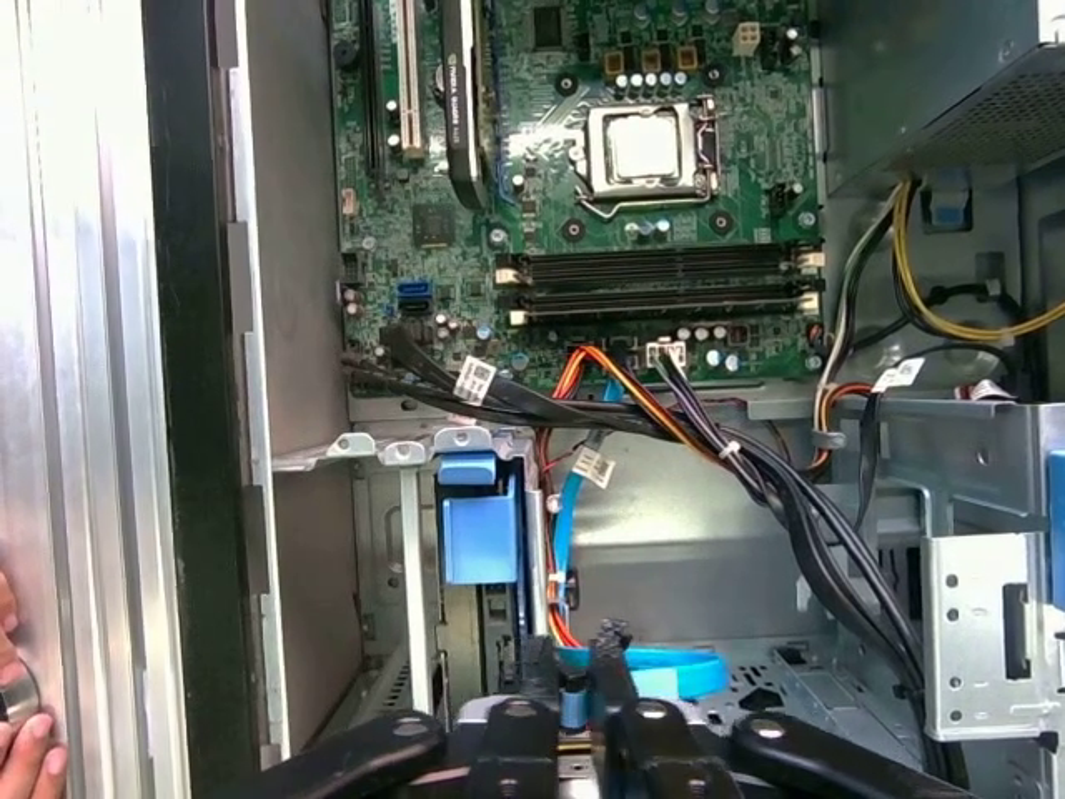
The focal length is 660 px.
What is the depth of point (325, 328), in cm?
30.7
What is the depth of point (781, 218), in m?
0.333
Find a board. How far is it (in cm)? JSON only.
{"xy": [405, 225], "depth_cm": 33.7}
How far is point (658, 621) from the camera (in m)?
0.357
